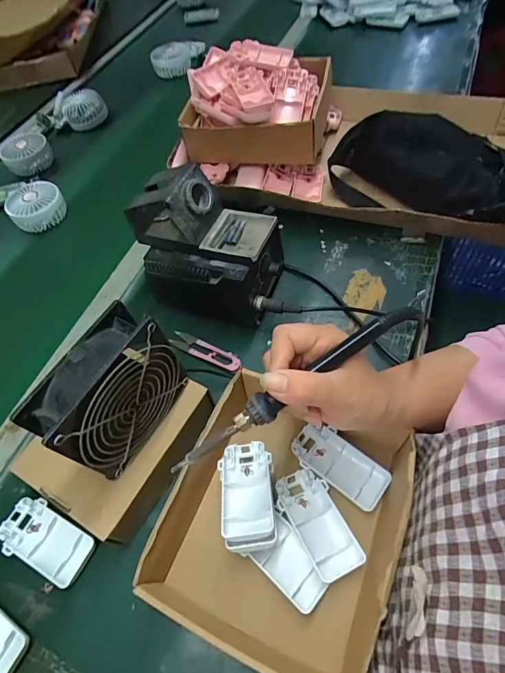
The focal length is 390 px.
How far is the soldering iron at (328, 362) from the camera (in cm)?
28.7
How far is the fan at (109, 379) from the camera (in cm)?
34.0
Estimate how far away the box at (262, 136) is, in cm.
63.5
